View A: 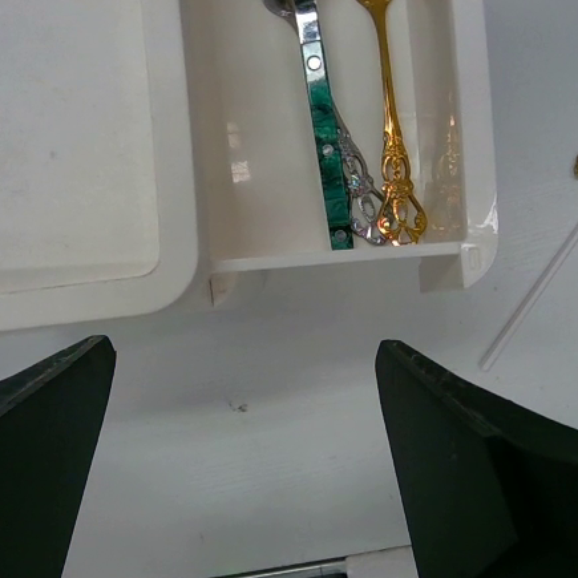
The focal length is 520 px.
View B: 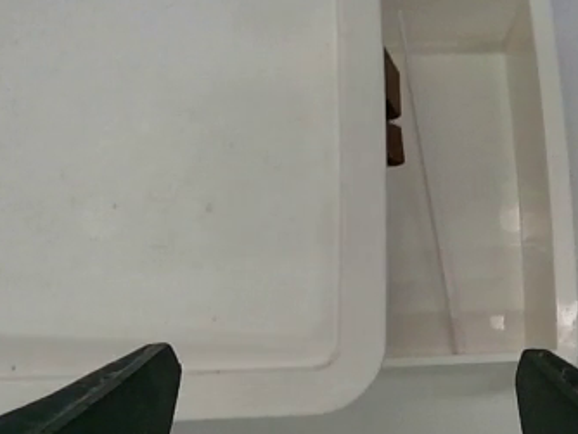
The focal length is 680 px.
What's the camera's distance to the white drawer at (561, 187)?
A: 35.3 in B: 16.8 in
B
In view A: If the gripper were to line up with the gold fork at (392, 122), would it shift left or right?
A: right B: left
A
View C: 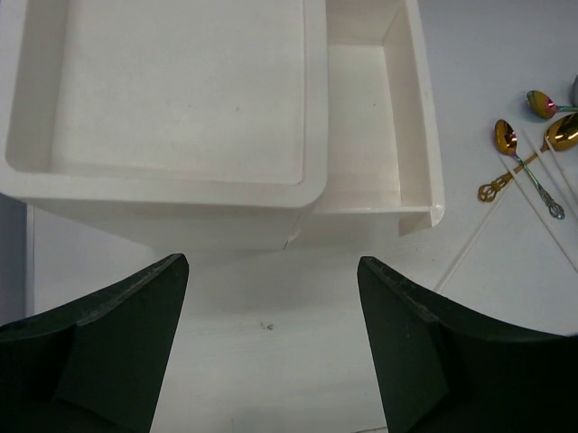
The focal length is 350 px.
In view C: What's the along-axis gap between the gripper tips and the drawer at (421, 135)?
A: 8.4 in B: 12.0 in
A
